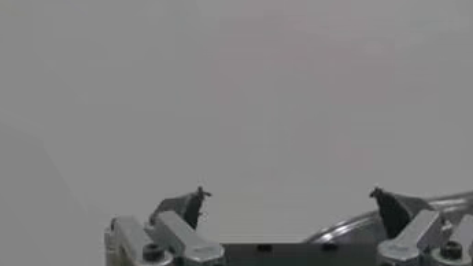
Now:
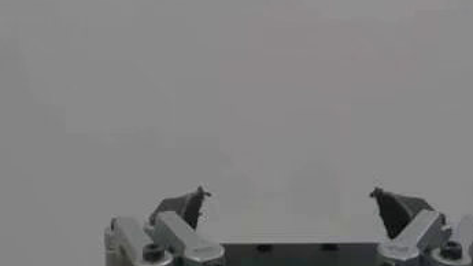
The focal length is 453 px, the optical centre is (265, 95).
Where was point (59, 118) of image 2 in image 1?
[51, 89]
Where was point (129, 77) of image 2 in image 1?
[120, 47]
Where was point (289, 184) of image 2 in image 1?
[282, 151]
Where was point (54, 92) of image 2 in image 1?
[44, 63]
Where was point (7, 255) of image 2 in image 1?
[3, 225]
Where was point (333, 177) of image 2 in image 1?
[325, 144]
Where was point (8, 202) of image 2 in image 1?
[3, 172]
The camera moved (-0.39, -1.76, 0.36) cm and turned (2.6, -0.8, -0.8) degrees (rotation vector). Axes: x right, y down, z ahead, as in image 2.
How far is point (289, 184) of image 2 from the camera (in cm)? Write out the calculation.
In image 1: (282, 151)
Lens distortion: small
With the camera's turn undone = (282, 151) rotated by (-2.6, 0.8, 0.8) degrees = (288, 172)
Shift in y = 172 − 184 = -12 px
Pixels from centre = 172 − 95 = 77 px
Depth = (focal length × move down − pixels from centre × move ahead) / shift = (453 × (-1.76) − 77 × 0.36) / (-12) = (-797.28 − 27.72) / (-12) = -825 / (-12) = 68.8 cm
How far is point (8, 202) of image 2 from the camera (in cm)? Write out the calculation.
In image 1: (3, 172)
Lens distortion: small
With the camera's turn undone = (3, 172) rotated by (-2.6, 0.8, 0.8) degrees = (8, 189)
Shift in y = 189 − 202 = -13 px
Pixels from centre = 189 − 95 = 94 px
Depth = (focal length × move down − pixels from centre × move ahead) / shift = (453 × (-1.76) − 94 × 0.36) / (-13) = (-797.28 − 33.84) / (-13) = -831.12 / (-13) = 63.9 cm
